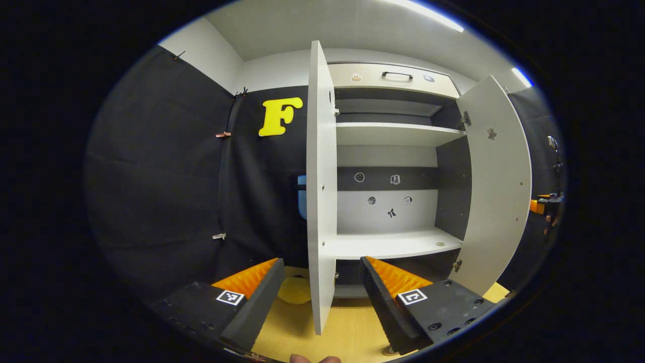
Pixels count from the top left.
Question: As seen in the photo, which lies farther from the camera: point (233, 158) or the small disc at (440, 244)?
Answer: point (233, 158)

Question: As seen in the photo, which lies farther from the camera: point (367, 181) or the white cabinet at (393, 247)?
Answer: point (367, 181)

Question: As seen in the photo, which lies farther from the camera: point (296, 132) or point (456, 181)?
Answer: point (296, 132)

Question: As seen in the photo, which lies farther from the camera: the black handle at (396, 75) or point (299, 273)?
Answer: point (299, 273)

